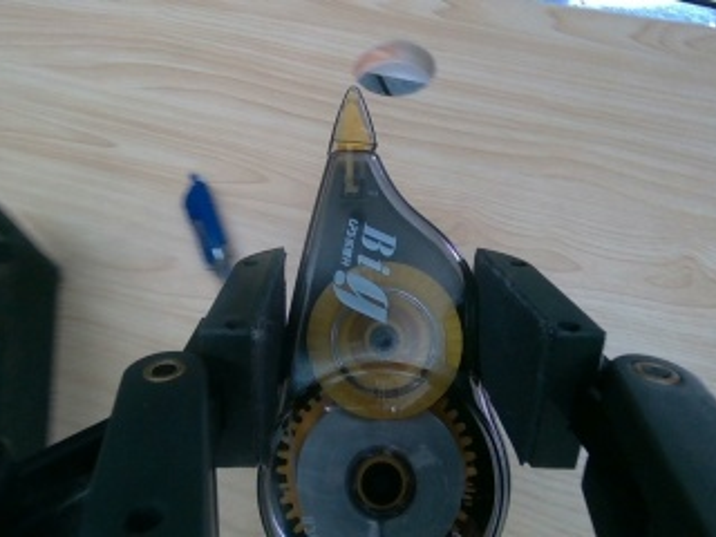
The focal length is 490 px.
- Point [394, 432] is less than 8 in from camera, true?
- yep
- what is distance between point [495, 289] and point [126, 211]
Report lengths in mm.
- ~227 mm
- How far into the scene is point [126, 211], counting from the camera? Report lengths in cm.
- ~25.4 cm
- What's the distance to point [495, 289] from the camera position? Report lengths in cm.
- ~8.6 cm
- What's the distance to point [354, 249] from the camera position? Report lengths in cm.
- ~8.6 cm
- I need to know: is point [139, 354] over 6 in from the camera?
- yep
